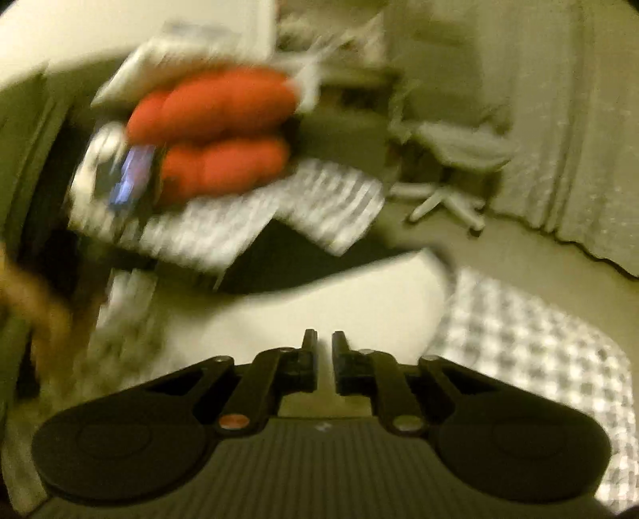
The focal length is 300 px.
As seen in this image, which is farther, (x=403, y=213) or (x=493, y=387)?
(x=403, y=213)

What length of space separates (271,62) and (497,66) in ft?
4.466

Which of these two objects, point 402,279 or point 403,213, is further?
point 403,213

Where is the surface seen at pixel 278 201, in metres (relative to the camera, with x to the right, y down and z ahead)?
(-0.075, -0.112, 0.507)

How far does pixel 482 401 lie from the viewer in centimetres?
5.9

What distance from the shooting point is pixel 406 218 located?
4.329 feet

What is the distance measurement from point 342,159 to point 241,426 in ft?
1.981

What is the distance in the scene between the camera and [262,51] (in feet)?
3.436

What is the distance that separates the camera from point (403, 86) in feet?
3.871

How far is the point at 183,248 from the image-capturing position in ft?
1.141

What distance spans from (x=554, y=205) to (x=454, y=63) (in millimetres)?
932

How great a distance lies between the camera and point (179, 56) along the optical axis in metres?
0.387

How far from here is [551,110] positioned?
1.043m

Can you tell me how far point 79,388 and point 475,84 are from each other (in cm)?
181.2

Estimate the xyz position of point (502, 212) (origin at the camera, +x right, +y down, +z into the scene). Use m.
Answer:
(1.049, -0.304, 1.473)

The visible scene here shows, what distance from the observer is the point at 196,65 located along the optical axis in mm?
425

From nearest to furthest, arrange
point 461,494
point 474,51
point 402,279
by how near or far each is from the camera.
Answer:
1. point 461,494
2. point 402,279
3. point 474,51
